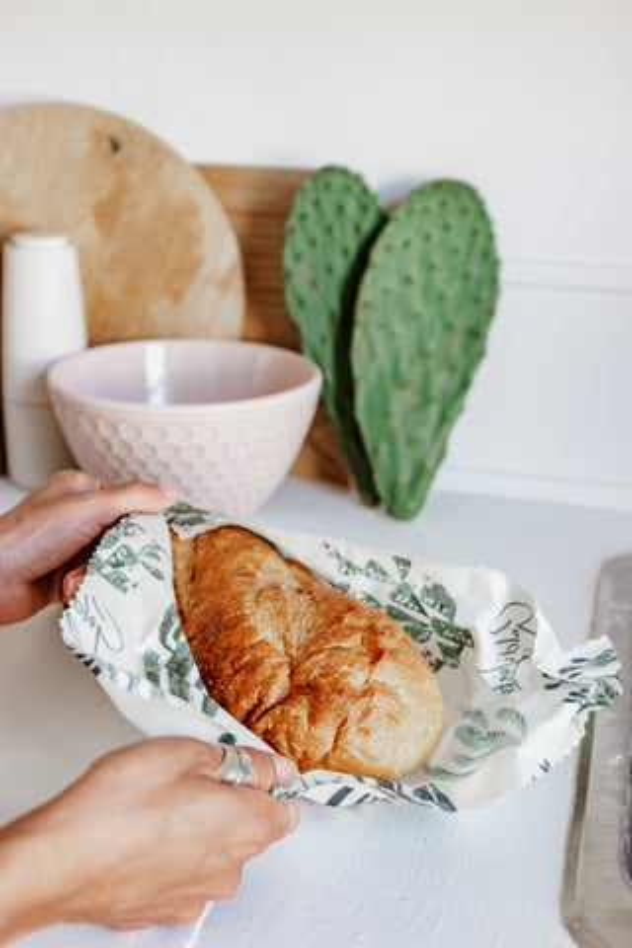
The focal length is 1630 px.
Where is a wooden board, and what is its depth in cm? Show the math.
Pixel: (265, 283)
Endpoints: (241, 168), (320, 476)
Size in pixels = √((320 − 241)² + (476 − 168)²) = 318 px
Physical size ≈ 29.9 cm
Depth = focal length × physical size / size in pixels = 1630 × 29.9 / 318 = 153.3 cm
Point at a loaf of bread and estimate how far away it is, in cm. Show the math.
Pixel: (303, 658)
Endpoints: (172, 550), (425, 759)
Size in pixels = √((425 − 172)² + (759 − 550)²) = 328 px
Physical size ≈ 20.7 cm
Depth = focal length × physical size / size in pixels = 1630 × 20.7 / 328 = 102.9 cm
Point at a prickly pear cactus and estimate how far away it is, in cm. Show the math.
Pixel: (419, 334)
Endpoints: (392, 512), (447, 180)
Size in pixels = √((447 − 392)² + (512 − 180)²) = 337 px
Physical size ≈ 30.1 cm
Depth = focal length × physical size / size in pixels = 1630 × 30.1 / 337 = 145.6 cm
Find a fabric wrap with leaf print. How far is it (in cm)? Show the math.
Pixel: (433, 607)
Endpoints: (70, 607), (611, 702)
Size in pixels = √((611 − 70)² + (702 − 607)²) = 549 px
Physical size ≈ 34.9 cm
Depth = focal length × physical size / size in pixels = 1630 × 34.9 / 549 = 103.6 cm
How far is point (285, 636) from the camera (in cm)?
105.1
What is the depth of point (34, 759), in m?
1.065
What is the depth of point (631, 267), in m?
1.439
